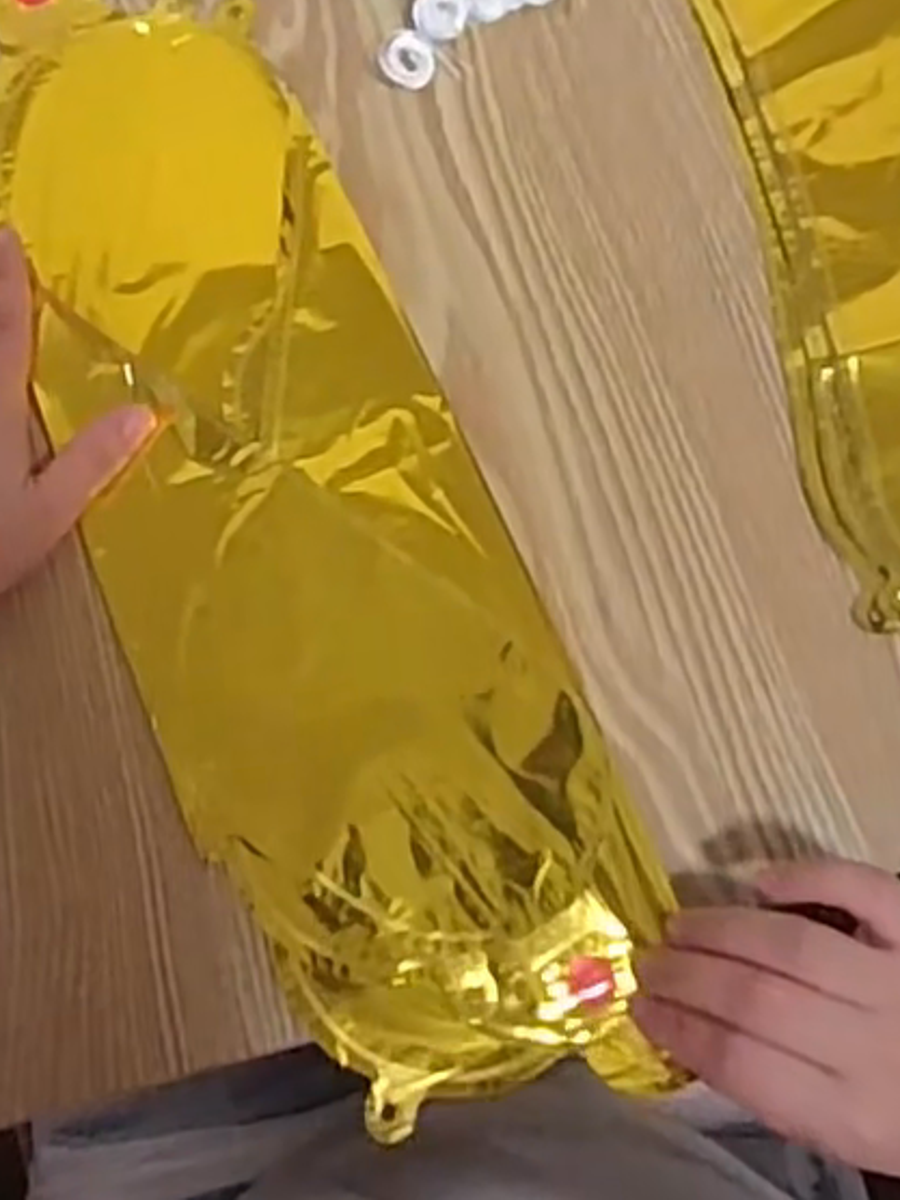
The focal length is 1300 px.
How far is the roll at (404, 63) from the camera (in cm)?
47.6
